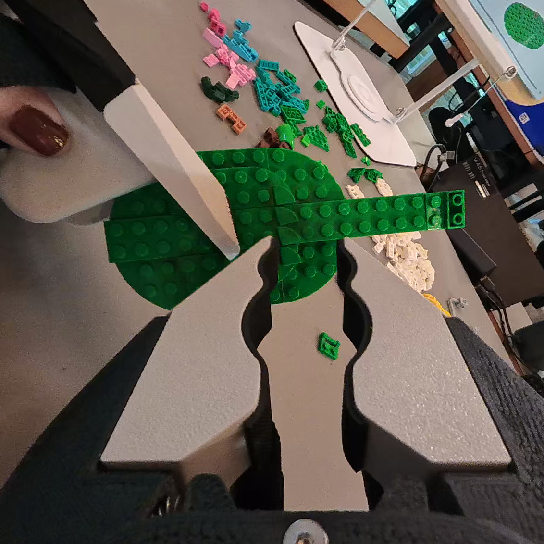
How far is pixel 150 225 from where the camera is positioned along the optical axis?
15.2 centimetres

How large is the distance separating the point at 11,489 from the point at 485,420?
0.079 metres

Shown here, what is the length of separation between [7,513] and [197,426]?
2.9 cm

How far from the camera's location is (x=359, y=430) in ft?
0.228

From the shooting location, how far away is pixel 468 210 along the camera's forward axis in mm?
633

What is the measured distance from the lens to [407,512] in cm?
5.4

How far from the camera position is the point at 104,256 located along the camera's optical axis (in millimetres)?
203

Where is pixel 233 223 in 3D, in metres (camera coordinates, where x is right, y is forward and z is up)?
(-0.014, 0.151, 0.018)

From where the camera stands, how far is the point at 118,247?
5.99 inches

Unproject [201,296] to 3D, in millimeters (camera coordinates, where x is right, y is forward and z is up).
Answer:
(-18, 104, -7)

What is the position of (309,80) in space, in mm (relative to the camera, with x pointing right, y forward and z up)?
(48, 470, 231)

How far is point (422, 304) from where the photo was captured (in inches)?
3.77

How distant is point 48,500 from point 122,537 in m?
0.017

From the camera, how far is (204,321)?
0.095m

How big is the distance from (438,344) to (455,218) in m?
0.091

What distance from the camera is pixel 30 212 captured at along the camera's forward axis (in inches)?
5.36
